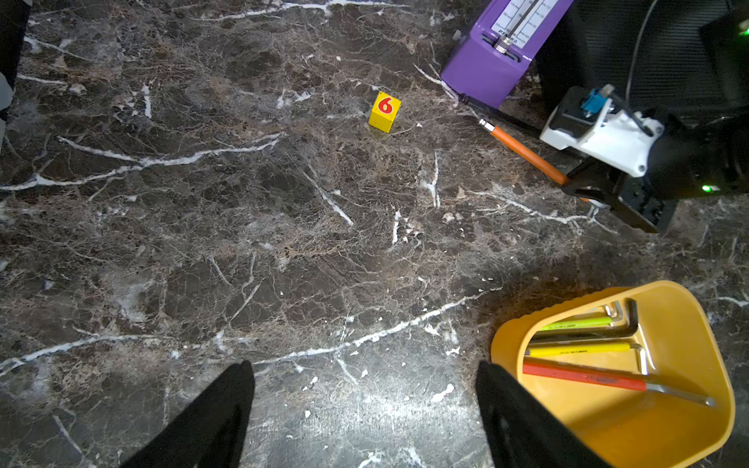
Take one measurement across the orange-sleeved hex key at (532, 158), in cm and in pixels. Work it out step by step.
Real size ≈ 13.3 cm
Edge pixels: (479, 119), (566, 183)
Size in pixels = √((566 − 479)² + (183 − 119)²) = 108 px
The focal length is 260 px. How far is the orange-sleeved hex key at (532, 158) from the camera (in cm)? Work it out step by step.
Depth = focal length × real size ÷ size in pixels = 260 × 13.3 ÷ 108 = 32.0 cm
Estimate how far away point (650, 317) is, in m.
0.33
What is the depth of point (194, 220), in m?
0.29
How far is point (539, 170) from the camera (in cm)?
37.1
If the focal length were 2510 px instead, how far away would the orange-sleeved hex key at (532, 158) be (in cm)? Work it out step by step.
Depth = focal length × real size ÷ size in pixels = 2510 × 13.3 ÷ 108 = 309.1 cm
